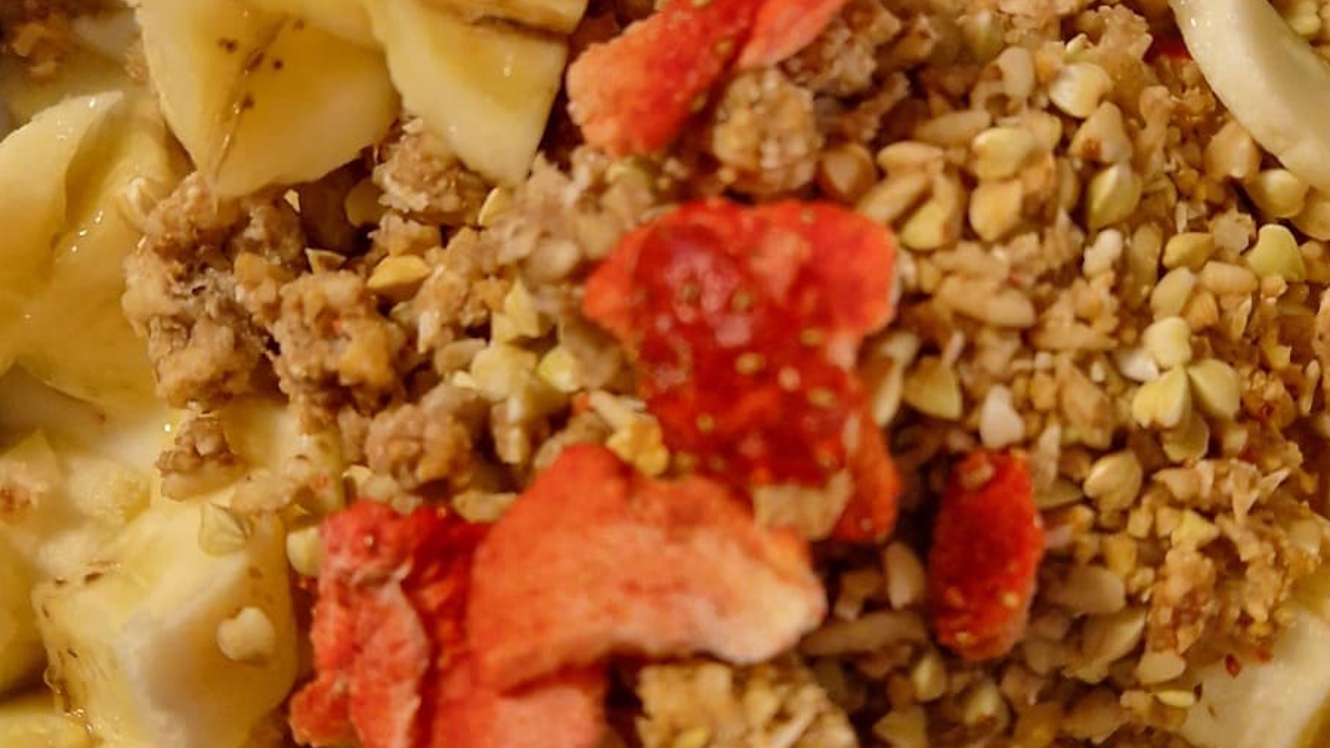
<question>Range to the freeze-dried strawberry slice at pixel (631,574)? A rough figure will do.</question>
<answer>20cm</answer>
